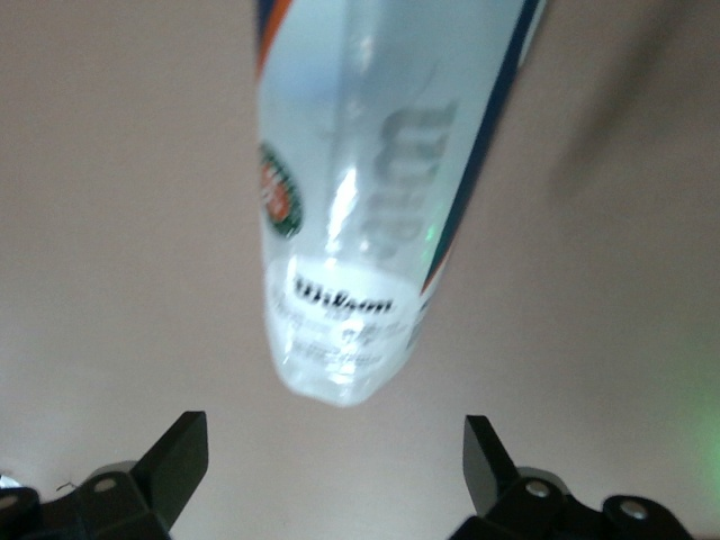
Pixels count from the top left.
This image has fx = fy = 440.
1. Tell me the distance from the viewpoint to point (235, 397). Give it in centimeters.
38.5
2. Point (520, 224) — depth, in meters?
0.200
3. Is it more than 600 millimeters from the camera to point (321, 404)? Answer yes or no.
no
